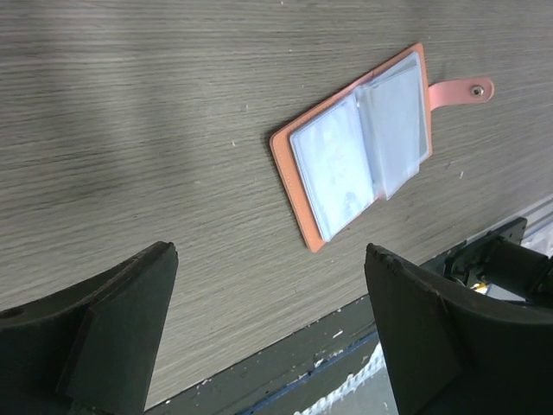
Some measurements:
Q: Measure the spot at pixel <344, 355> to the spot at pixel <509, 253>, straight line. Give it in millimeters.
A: Roughly 263 mm.
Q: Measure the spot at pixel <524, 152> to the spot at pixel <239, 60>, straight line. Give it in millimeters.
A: Roughly 433 mm.
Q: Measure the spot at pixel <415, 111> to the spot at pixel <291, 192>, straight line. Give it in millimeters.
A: Roughly 129 mm.
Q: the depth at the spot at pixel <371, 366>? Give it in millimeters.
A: I'd estimate 396 mm.
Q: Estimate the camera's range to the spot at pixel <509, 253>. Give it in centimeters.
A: Somewhere near 43.6 cm.
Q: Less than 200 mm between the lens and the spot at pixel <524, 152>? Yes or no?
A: No.
